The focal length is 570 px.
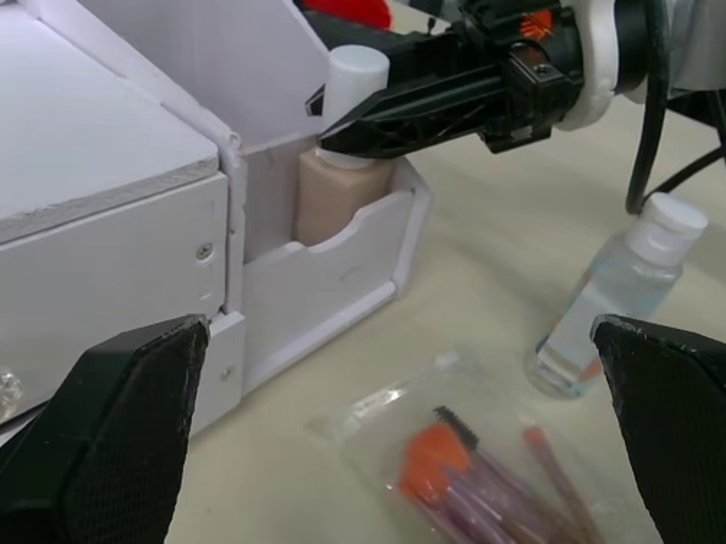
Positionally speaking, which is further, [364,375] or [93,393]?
[364,375]

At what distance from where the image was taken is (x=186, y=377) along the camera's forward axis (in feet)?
0.289

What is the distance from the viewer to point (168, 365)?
8.0cm

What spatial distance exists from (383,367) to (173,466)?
18.7cm

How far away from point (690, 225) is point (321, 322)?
154 mm

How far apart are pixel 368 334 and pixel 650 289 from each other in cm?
12.6

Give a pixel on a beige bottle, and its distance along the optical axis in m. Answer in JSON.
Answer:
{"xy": [332, 162], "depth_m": 0.245}

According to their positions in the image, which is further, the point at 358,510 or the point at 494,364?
the point at 494,364

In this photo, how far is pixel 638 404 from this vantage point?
0.088 meters

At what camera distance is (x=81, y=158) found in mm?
139

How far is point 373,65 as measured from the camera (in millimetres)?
222

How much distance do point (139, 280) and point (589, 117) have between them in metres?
0.184

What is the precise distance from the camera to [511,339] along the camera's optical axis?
0.964 ft

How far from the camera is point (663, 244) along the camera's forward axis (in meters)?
0.220

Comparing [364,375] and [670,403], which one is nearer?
[670,403]

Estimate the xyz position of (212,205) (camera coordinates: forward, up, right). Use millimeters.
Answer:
(165, 19, -44)

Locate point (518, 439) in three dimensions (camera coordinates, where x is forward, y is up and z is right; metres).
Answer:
(0.243, -0.072, 0.067)

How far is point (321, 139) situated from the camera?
0.776 ft
